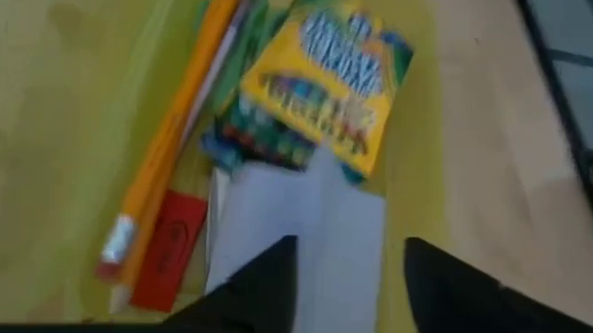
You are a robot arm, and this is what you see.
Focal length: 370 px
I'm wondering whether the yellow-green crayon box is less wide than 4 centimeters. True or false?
false
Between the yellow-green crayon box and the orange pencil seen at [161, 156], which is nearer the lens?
the orange pencil
